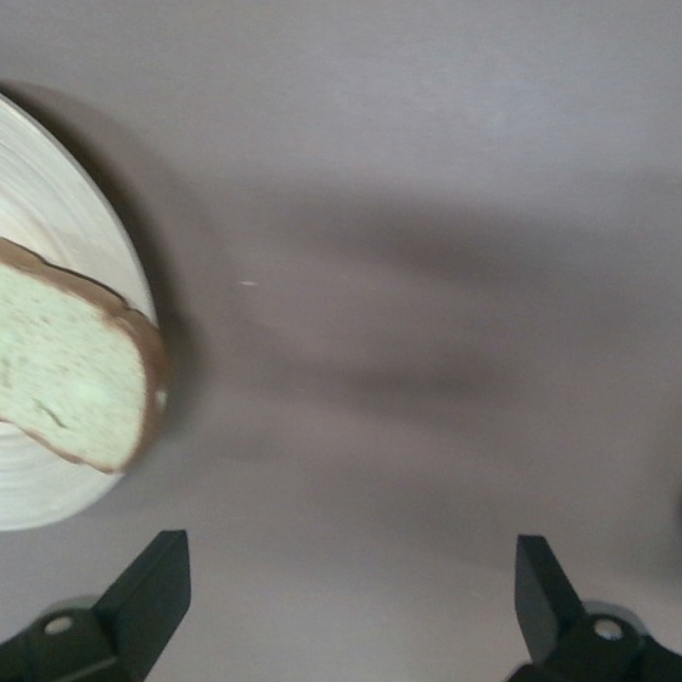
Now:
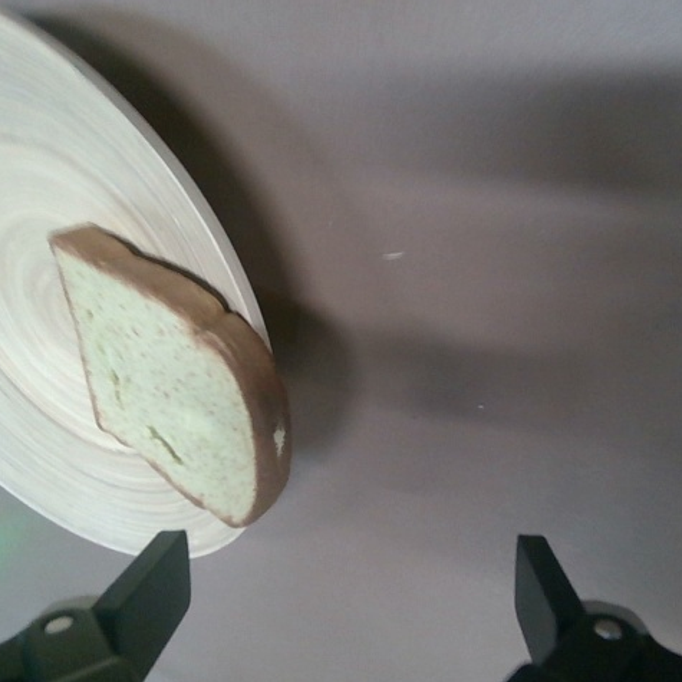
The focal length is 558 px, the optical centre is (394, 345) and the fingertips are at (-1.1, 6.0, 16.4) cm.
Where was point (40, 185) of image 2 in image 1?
out of view
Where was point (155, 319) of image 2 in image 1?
[70, 309]
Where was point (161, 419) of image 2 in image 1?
[54, 391]
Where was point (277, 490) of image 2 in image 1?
[151, 442]
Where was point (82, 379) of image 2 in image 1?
out of view
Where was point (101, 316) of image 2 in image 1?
[7, 308]
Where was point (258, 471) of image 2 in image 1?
[143, 421]
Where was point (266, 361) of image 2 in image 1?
[160, 343]
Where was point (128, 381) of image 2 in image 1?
[24, 361]
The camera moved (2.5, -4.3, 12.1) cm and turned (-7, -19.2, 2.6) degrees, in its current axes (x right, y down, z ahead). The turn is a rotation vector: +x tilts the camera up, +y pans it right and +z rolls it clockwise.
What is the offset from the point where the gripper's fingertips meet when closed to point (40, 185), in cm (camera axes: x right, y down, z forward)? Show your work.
Match in image 1: out of view, so can't triangulate
Depth ≈ 26.2 cm
Right of the camera ≈ -16.8 cm
Down from the camera ≈ -7.6 cm
Offset = (right, down, depth) - fingertips = (-16.8, -7.6, 26.2) - (-1.1, 6.0, 16.4) = (-15.7, -13.6, 9.8) cm
If I closed now, would that point be between the fingertips? no
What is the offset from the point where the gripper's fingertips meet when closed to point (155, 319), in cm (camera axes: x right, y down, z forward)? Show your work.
Match in image 1: (70, 309)
Lens distortion: small
Corrected for the turn = (70, 309) rotated by (7, 19.2, -2.6) degrees = (281, 257)
Parallax in x = 281 - 155 = 126 px
Pixels from centre = 281 - 394 = -113 px
Depth = (focal length * move right - pixels from centre * move ahead) / parallax = (558 * 2.5 - (-113) * 12.1) / 126 = (1395 - (-1367.3)) / 126 = 2762.3 / 126 = 21.9 cm
Right of the camera = (x - centre x) * depth / focal length = (155 - 394) * 21.9 / 558 = -9.4 cm
Down from the camera = (y - centre y) * depth / focal length = (319 - 345) * 21.9 / 558 = -1.0 cm
Offset = (right, down, depth) - fingertips = (-9.4, -1.0, 21.9) - (-1.1, 6.0, 16.4) = (-8.3, -7.0, 5.5) cm
If I closed now, would that point be between the fingertips? no
